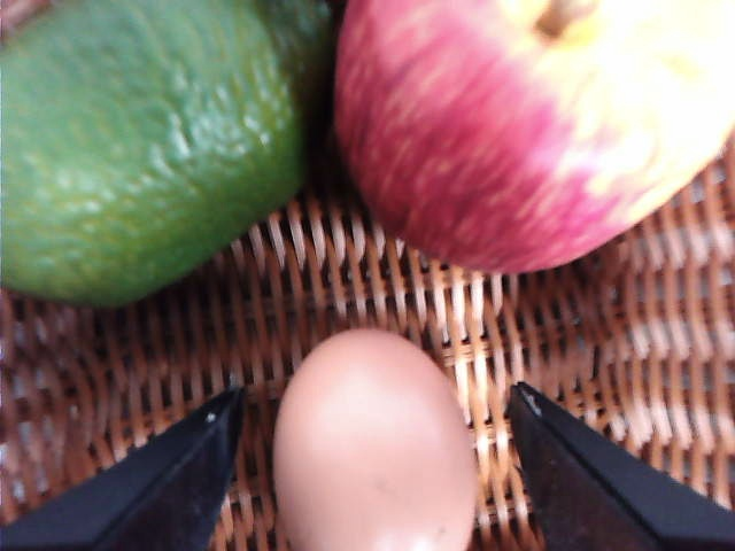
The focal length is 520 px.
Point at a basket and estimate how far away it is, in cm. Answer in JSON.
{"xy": [621, 333], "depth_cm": 13.6}
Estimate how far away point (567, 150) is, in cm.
7.4
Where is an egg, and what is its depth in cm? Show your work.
Location: (373, 458)
Edge pixels: (275, 440), (470, 440)
Apparent span = 470 - 275 = 195 px
True span ≈ 4.1 cm
Depth = focal length × true span / apparent span = 520 × 4.1 / 195 = 10.9 cm
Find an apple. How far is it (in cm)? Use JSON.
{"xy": [511, 131], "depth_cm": 7.3}
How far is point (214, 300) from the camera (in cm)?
13.6
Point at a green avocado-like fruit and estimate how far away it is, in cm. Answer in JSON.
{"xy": [162, 117], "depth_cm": 8.4}
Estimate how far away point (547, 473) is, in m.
0.103
